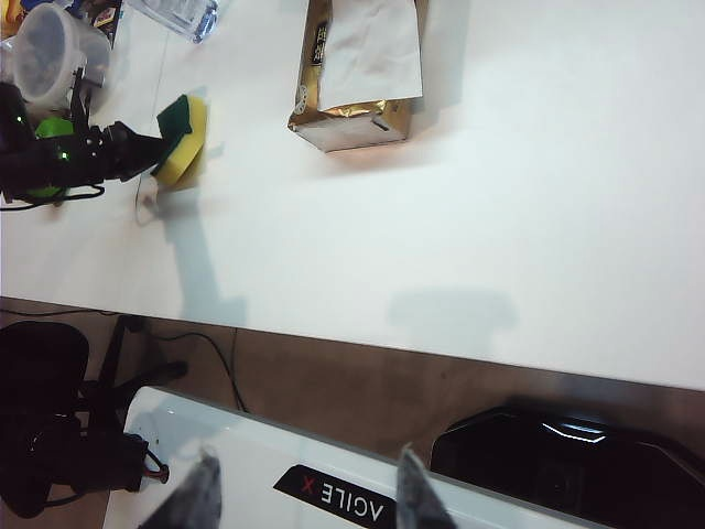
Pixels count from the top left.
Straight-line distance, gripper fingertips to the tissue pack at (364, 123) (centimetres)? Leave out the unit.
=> 35.1
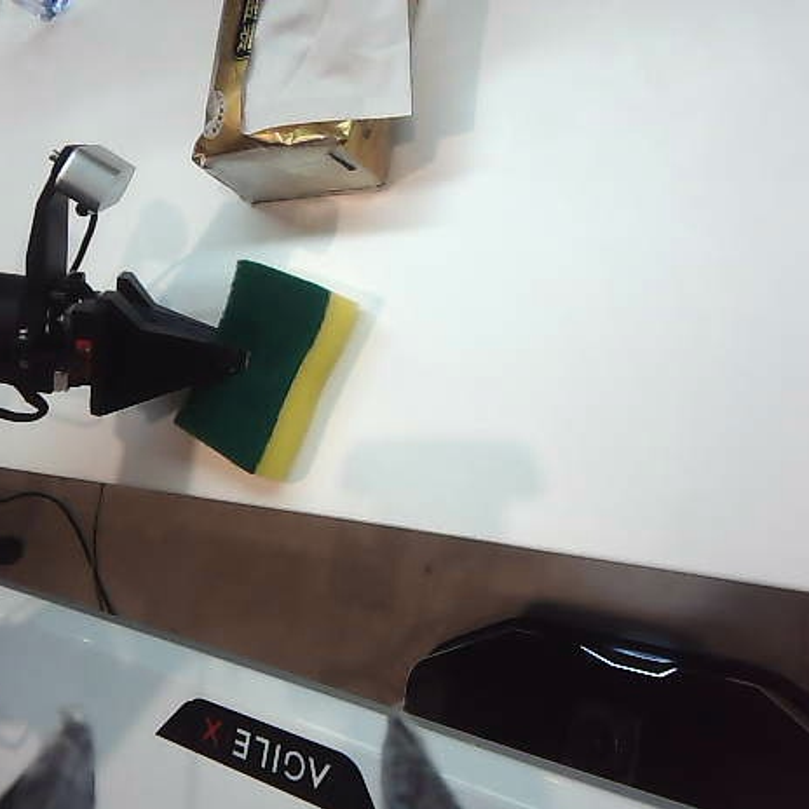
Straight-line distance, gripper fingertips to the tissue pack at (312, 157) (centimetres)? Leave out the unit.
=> 35.1
